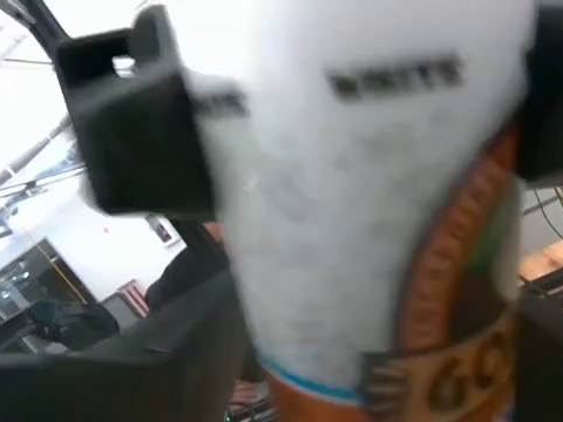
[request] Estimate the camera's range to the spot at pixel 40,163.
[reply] It's about 3.80 m away.
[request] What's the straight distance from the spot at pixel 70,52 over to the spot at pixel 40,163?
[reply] Roughly 4.31 m in a straight line.
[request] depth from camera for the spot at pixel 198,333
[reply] Maybe 0.07 m.
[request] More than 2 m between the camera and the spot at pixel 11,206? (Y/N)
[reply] Y
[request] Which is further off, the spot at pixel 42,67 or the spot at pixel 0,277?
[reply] The spot at pixel 0,277.
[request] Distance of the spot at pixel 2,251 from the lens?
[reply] Looks like 3.83 m.
